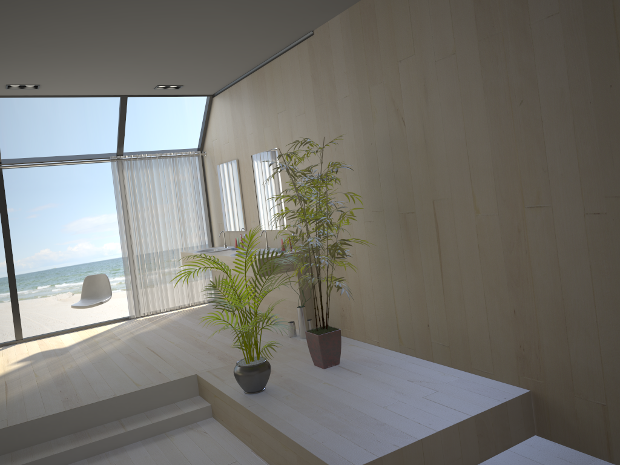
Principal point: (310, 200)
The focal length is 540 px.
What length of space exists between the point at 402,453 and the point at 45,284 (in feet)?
50.3

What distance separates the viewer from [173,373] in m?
4.35

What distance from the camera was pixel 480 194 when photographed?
3.34m

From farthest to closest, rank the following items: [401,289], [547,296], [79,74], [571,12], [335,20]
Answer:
[79,74] > [335,20] > [401,289] > [547,296] > [571,12]

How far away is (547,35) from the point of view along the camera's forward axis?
284cm

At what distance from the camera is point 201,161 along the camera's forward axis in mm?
7351

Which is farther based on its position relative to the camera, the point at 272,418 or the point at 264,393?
the point at 264,393

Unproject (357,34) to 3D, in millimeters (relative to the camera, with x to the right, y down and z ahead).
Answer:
(375, -1306, 4228)

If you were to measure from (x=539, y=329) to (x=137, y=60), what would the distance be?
409 centimetres

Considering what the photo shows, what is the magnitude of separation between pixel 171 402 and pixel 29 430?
97cm

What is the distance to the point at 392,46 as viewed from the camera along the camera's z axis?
12.8 feet

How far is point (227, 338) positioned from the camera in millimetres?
5283

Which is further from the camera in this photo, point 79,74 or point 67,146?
point 67,146

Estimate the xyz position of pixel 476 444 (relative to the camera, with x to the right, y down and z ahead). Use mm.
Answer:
(904, 1329, 2914)

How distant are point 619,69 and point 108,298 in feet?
18.4

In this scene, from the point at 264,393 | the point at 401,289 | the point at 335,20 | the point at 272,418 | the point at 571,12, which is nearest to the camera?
the point at 571,12

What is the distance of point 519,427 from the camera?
3.10m

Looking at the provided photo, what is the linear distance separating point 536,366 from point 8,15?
4.06 metres

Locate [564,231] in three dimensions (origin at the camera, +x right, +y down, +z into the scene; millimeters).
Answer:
(1364, 167, 2872)

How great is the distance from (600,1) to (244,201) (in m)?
4.55

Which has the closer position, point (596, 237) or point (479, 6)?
point (596, 237)

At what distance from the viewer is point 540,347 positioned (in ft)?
10.1

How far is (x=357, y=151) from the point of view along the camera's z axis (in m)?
4.39
